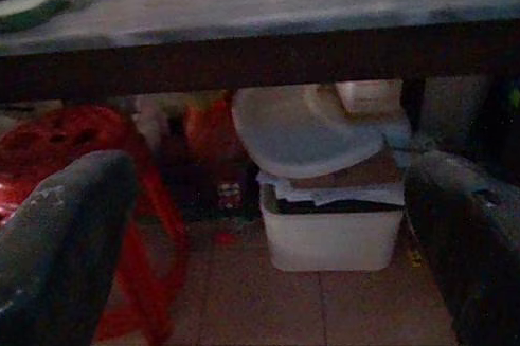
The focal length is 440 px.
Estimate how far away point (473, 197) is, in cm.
7.6
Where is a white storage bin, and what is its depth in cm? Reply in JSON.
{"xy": [314, 241], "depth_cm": 97.1}
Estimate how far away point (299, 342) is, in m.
0.902
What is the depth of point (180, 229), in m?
1.033
